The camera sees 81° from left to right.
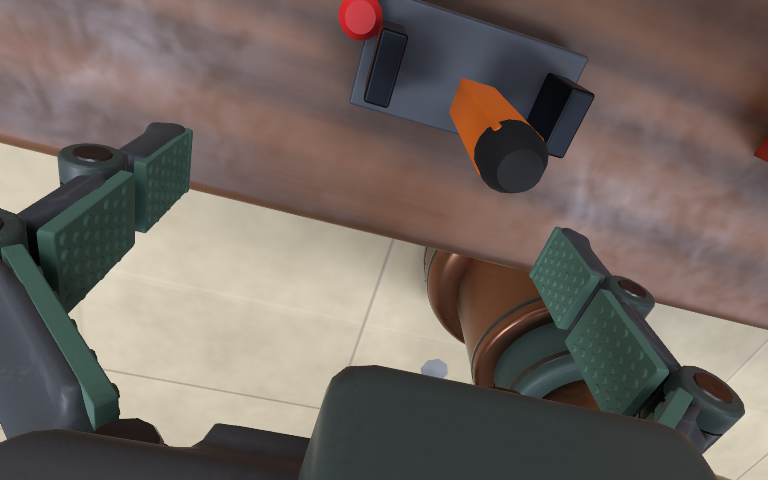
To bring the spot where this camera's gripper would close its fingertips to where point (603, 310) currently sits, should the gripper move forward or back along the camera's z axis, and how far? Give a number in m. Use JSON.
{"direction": "back", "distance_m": 0.034}

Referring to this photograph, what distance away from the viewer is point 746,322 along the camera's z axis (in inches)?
17.30

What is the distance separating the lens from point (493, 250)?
392 millimetres

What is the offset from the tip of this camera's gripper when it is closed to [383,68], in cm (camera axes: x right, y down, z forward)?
(0.3, -8.1, 7.1)

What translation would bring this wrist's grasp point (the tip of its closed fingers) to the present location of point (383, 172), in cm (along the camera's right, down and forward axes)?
(0.3, -4.1, 18.2)

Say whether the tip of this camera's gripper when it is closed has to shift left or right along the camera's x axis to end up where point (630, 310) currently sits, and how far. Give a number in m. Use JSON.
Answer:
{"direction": "right", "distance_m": 0.077}

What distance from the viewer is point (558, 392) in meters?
0.804

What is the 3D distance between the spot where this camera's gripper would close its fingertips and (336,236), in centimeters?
115.0

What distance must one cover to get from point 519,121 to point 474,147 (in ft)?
0.079

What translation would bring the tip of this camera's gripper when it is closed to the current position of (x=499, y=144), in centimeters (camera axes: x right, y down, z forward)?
(4.8, -2.5, 0.2)

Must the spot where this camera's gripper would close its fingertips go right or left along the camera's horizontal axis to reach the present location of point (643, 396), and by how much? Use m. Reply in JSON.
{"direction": "right", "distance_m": 0.071}

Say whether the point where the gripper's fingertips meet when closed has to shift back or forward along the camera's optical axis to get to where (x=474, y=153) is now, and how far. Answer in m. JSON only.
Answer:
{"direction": "forward", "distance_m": 0.020}

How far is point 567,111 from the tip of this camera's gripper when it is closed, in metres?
0.149

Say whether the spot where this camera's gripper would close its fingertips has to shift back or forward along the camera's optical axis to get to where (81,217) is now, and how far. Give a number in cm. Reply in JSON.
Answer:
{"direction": "back", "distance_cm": 7.1}

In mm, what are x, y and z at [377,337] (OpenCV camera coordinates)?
(-22, 331, 1521)

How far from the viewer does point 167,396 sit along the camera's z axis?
5.474 ft

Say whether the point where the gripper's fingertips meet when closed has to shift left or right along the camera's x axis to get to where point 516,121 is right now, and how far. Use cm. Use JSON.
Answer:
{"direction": "right", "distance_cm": 5.7}

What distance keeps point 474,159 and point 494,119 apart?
0.018 meters

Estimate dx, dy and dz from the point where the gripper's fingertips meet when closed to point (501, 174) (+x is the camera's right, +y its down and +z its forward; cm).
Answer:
(4.8, -1.3, 0.2)

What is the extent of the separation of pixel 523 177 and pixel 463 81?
0.102 metres
